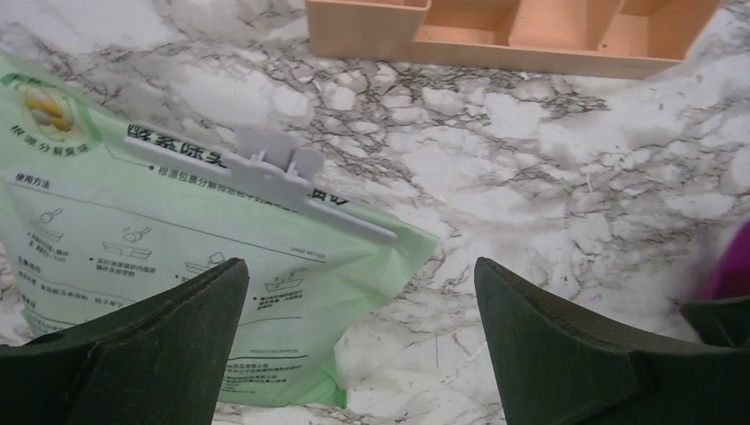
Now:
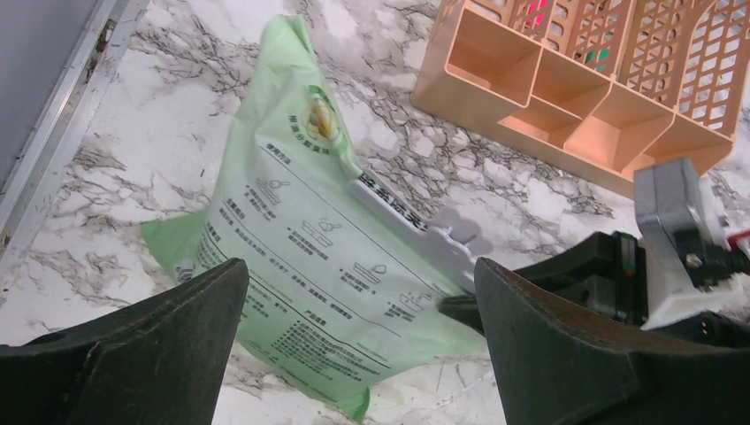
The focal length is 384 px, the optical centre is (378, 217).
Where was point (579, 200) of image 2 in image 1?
[558, 101]
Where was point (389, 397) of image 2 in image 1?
[384, 389]
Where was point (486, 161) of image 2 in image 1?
[425, 91]
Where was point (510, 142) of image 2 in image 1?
[448, 59]
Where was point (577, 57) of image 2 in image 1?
out of view
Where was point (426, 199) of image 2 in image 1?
[363, 159]
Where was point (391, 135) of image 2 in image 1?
[299, 97]
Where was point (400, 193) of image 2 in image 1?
[329, 161]
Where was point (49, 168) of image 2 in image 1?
out of view
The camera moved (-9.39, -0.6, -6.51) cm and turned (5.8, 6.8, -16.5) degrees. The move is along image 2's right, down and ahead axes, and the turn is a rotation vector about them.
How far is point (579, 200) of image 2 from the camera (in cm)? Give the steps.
Match in image 1: (558, 101)
Lens distortion: small
Corrected for the turn = (558, 101) rotated by (-5.8, -6.8, 16.5) degrees = (521, 192)
Parallax in x = 521 - 579 = -58 px
Pixels from centre = 521 - 378 = 143 px
Depth = (focal length × move right - pixels from centre × move ahead) / parallax = (384 × (-9.39) - 143 × (-6.51)) / (-58) = (-3605.76 - (-930.93)) / (-58) = -2674.83 / (-58) = 46.1 cm
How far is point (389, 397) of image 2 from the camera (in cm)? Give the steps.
Match in image 1: (384, 389)
Lens distortion: small
Corrected for the turn = (384, 389) rotated by (-5.8, -6.8, 16.5) degrees = (280, 428)
Parallax in x = 280 - 389 = -109 px
Pixels from centre = 280 - 378 = -98 px
Depth = (focal length × move right - pixels from centre × move ahead) / parallax = (384 × (-9.39) - (-98) × (-6.51)) / (-109) = (-3605.76 - 637.98) / (-109) = -4243.74 / (-109) = 38.9 cm
